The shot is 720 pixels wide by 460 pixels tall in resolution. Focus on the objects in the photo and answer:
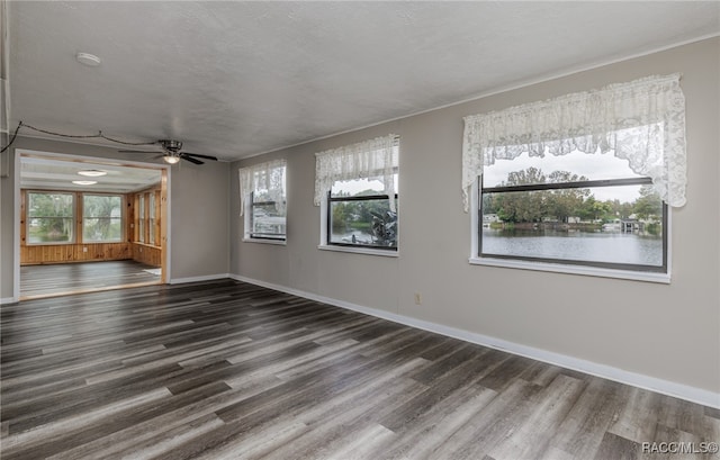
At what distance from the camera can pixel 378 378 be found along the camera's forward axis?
9.03ft

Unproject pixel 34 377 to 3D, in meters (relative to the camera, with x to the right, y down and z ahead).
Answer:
(-2.50, 1.13, 2.71)

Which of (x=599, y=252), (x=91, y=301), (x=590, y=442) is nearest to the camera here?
(x=590, y=442)

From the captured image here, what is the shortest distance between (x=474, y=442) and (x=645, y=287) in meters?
1.78

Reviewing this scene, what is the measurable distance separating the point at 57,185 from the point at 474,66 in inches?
455

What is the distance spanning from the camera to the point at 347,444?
6.39ft

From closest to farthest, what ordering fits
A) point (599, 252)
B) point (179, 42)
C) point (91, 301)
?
point (179, 42) → point (599, 252) → point (91, 301)

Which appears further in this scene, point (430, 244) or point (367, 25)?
point (430, 244)

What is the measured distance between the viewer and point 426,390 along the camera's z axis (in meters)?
2.55

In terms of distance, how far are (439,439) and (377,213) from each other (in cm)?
301

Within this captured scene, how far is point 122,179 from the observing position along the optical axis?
883 centimetres

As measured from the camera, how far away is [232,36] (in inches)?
92.9

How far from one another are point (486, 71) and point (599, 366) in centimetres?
254

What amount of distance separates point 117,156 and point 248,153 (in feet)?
6.75

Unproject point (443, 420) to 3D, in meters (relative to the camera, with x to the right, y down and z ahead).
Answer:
(0.52, 1.18, 2.19)

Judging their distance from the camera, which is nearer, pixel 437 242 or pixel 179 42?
pixel 179 42

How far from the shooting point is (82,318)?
14.1 ft

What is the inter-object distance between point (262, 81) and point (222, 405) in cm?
258

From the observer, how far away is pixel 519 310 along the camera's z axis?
3.25 metres

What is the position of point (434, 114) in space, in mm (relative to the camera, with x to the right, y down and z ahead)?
(817, -1265, 3861)

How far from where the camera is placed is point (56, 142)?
524cm

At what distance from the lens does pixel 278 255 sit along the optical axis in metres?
6.07

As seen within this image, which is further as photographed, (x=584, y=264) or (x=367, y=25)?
(x=584, y=264)
